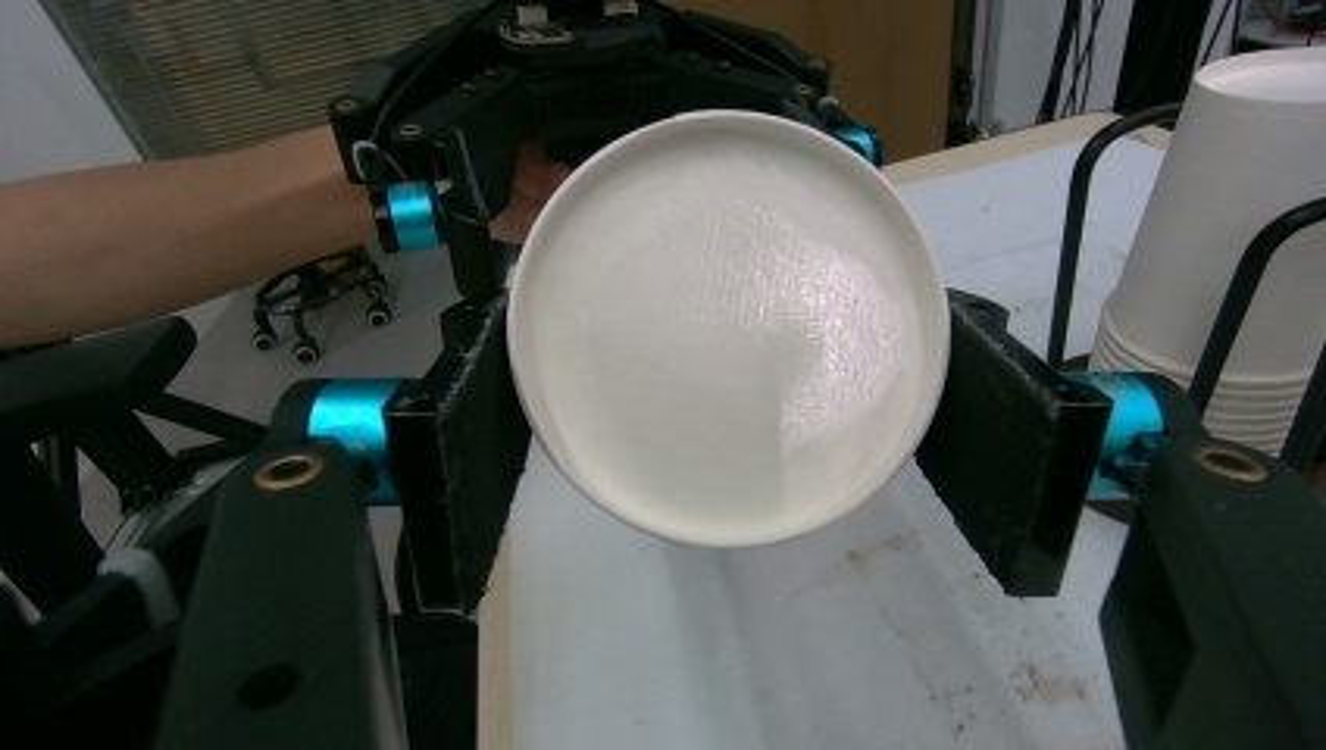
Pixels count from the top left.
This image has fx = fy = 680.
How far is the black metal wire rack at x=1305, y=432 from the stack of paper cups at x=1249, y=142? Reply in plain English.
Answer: It's about 85 millimetres.
